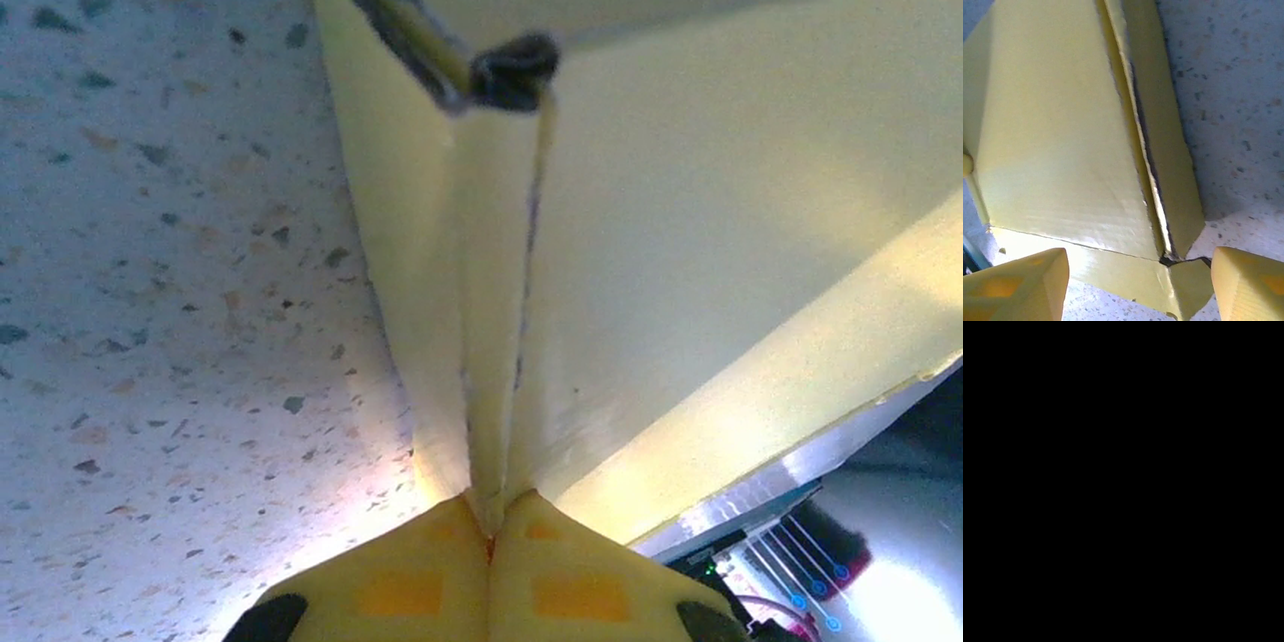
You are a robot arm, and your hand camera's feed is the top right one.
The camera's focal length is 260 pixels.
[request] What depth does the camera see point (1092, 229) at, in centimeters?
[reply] around 13.3 cm
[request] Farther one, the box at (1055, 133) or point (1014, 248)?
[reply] point (1014, 248)
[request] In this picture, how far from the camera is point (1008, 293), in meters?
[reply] around 0.068 m
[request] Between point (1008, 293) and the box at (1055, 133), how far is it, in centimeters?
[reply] around 8.2 cm
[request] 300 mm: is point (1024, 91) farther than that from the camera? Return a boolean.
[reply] false
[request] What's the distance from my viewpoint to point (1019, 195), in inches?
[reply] around 7.2 in
